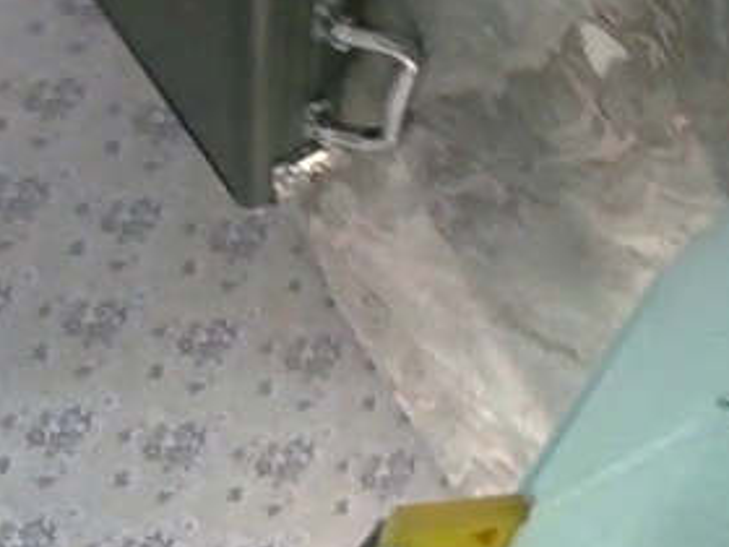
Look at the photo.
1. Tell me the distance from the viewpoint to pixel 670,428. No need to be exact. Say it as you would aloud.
seventeen centimetres
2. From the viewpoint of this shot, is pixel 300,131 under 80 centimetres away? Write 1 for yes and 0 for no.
1
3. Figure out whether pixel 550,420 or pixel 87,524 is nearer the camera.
pixel 550,420
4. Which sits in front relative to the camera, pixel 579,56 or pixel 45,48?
pixel 579,56
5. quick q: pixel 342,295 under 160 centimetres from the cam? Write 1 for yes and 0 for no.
1
